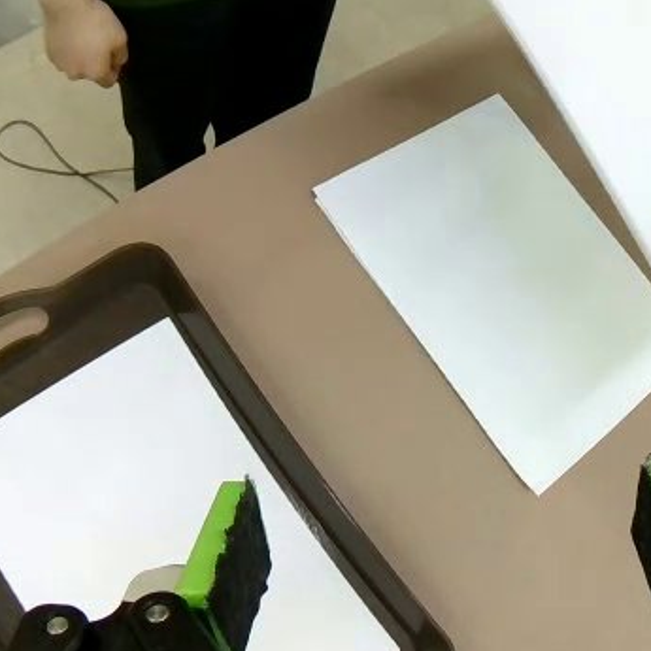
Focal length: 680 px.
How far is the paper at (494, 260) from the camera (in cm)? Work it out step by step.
Real size: about 30.0 cm
Edges: (406, 142), (616, 423)
Apparent size = sqrt((616 - 406)^2 + (423 - 142)^2) = 351 px
Distance = focal length * real size / apparent size = 680 * 30.0 / 351 = 58.1 cm
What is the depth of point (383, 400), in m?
0.506
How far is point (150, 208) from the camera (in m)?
0.518
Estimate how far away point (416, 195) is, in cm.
57.4
